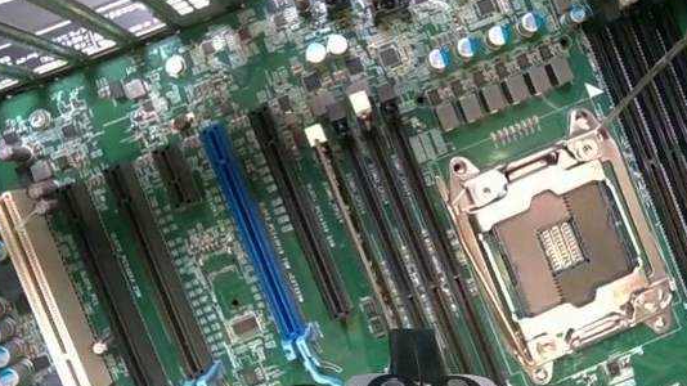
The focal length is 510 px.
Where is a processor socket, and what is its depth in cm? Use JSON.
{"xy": [558, 241], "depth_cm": 21.4}
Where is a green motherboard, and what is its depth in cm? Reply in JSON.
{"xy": [149, 99], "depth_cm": 20.8}
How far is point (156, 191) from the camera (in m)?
0.207
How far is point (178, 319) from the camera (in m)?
0.199
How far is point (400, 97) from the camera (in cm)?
21.3
